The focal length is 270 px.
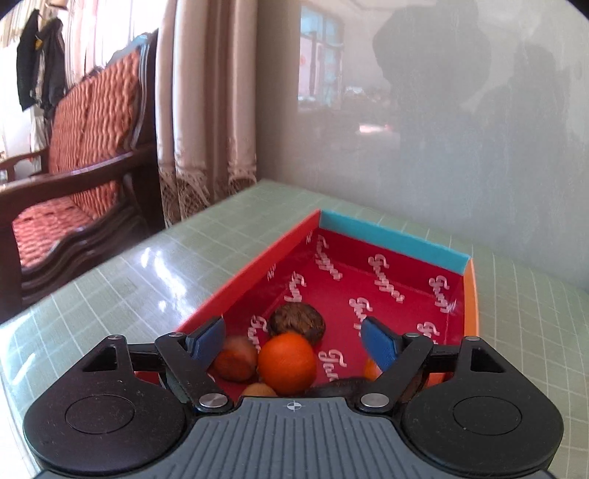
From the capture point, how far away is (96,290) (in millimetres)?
238

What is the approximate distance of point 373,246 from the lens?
278 millimetres

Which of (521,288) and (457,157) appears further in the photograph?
(457,157)

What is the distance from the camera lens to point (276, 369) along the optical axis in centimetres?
15.8

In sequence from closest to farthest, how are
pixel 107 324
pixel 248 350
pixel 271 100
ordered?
pixel 248 350
pixel 107 324
pixel 271 100

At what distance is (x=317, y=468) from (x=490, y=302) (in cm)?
31.4

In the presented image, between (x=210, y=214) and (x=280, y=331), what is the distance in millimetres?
255

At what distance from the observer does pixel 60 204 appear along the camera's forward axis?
0.85 metres

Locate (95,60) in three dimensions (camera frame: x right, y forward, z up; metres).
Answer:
(-1.221, 1.030, 1.191)

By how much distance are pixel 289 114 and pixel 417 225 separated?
321 mm

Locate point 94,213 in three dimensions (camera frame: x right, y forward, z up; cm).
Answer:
(-65.7, 72.5, 13.5)

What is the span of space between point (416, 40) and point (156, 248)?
1.616 ft

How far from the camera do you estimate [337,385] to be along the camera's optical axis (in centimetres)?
13.9

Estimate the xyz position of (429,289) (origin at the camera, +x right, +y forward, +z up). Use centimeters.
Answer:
(14.3, 26.5, -3.7)

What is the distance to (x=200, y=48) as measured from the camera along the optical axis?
1.247ft

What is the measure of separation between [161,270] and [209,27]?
45.5cm

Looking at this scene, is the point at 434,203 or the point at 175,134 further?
the point at 175,134

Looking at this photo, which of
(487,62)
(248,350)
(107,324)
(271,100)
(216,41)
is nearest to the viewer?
(248,350)

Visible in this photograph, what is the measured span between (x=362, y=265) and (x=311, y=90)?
355 mm

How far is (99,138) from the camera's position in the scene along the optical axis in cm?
63.1

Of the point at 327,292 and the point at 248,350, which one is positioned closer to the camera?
the point at 248,350

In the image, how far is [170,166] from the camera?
502mm

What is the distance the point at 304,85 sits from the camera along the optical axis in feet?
1.48
